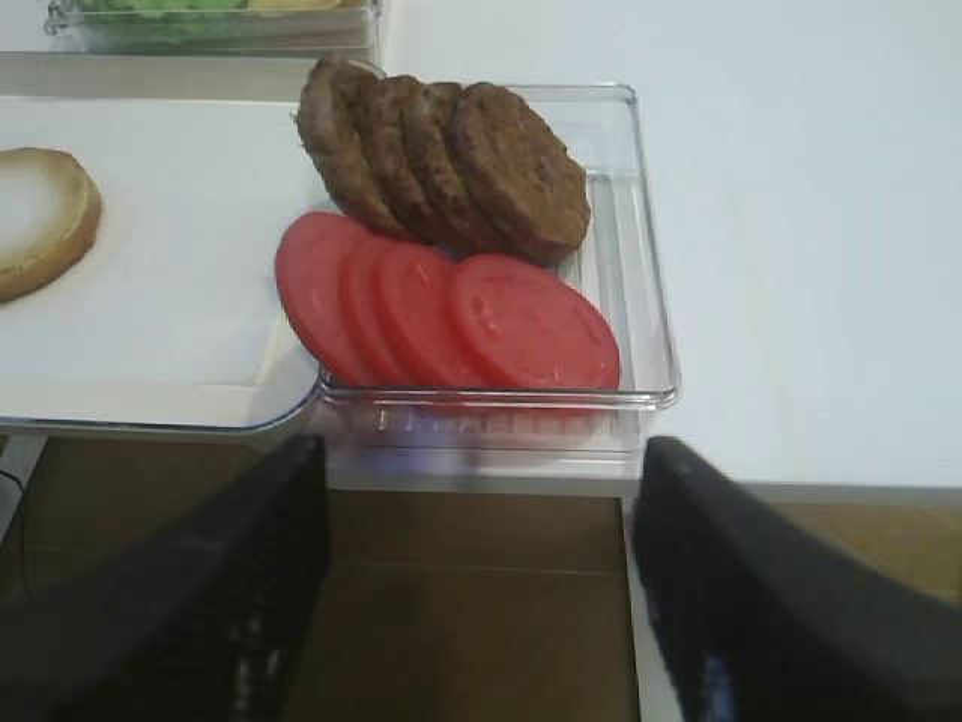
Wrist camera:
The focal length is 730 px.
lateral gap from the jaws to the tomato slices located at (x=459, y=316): 1 centimetre to the left
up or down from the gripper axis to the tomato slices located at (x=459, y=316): down
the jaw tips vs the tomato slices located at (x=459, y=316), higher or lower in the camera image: lower
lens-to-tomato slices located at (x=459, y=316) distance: 29 centimetres
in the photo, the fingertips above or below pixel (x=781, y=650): above
